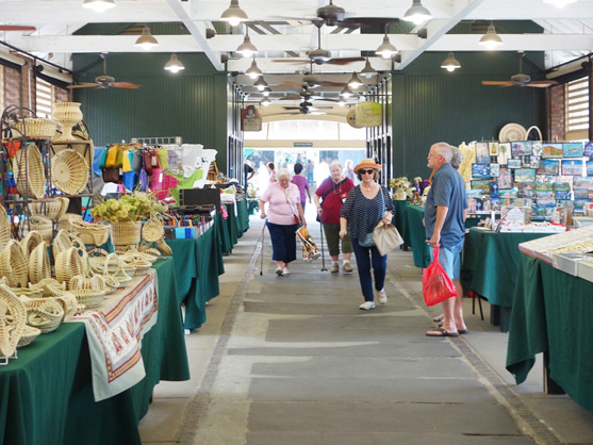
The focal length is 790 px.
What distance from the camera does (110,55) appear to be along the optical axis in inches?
701

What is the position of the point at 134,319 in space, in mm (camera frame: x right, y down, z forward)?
(-700, 422, 3437)

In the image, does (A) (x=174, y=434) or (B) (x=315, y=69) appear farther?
(B) (x=315, y=69)

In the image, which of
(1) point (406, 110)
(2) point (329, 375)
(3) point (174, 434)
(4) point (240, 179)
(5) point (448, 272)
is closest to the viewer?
(3) point (174, 434)

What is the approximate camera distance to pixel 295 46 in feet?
45.0

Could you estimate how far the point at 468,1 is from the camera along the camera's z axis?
997cm

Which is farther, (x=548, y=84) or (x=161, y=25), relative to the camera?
(x=161, y=25)

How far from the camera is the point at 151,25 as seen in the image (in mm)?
17776

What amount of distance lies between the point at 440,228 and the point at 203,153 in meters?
7.02

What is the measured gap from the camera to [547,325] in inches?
173

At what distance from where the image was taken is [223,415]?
4221 mm

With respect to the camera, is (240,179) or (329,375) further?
(240,179)

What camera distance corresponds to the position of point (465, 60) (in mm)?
17450

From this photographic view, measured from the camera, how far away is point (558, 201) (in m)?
9.40

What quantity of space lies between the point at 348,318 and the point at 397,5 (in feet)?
17.8

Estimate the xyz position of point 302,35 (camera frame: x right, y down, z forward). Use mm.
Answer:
(112, -3265, 13893)

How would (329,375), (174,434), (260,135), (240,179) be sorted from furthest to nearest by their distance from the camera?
(260,135) → (240,179) → (329,375) → (174,434)

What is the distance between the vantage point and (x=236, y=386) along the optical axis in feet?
15.7

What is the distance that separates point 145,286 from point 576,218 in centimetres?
460

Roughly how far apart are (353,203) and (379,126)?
1206 cm

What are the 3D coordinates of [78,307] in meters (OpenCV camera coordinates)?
(-0.79, 0.31, 2.89)

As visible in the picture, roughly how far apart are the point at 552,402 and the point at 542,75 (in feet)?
47.0

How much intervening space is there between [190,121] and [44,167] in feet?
43.8
